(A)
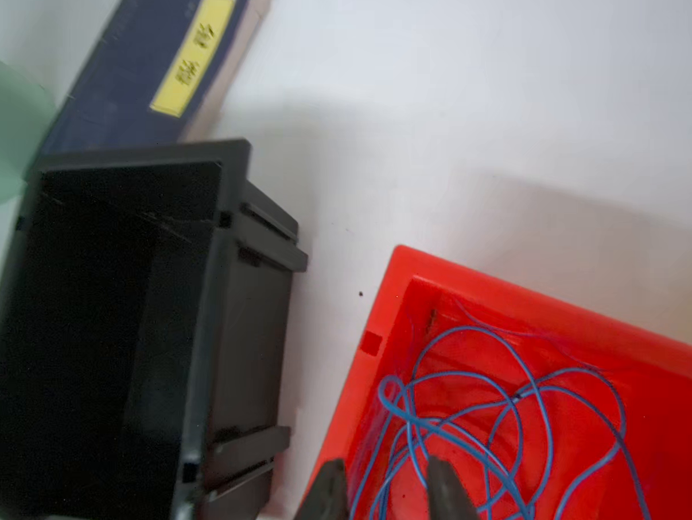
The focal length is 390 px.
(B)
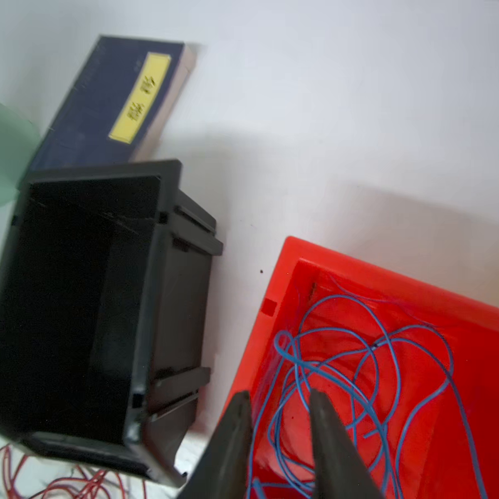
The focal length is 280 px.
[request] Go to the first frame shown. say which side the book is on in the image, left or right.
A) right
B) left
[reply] B
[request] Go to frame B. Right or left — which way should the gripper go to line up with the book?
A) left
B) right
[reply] A
